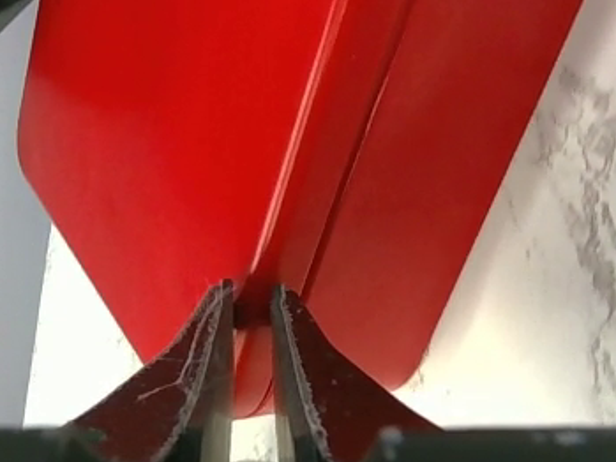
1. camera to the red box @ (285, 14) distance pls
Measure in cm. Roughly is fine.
13cm.
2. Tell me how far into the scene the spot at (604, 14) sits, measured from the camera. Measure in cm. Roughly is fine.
16cm.
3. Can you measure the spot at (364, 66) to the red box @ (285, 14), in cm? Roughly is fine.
2cm.
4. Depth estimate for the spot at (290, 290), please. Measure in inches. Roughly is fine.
5in.
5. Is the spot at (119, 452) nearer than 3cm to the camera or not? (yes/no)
No.
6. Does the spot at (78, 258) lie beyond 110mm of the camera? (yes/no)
Yes.
